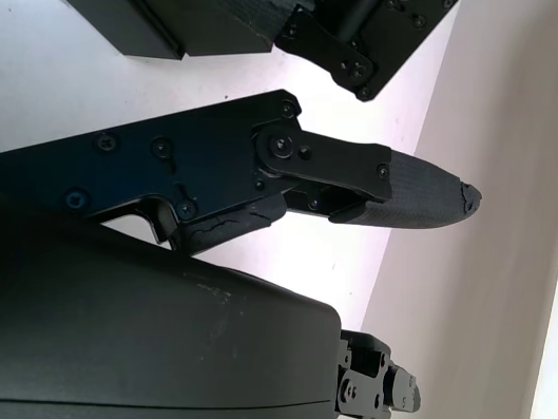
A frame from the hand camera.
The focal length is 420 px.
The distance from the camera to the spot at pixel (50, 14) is 170 millimeters.
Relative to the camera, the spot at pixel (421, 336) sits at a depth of 608 millimeters.
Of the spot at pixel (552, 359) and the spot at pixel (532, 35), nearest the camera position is the spot at pixel (552, 359).
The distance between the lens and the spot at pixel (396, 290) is 612 millimeters.
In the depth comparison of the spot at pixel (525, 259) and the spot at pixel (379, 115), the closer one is the spot at pixel (379, 115).
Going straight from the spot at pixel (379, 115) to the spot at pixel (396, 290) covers 263 millimeters.
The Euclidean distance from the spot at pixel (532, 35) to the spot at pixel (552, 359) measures 542 millimeters.
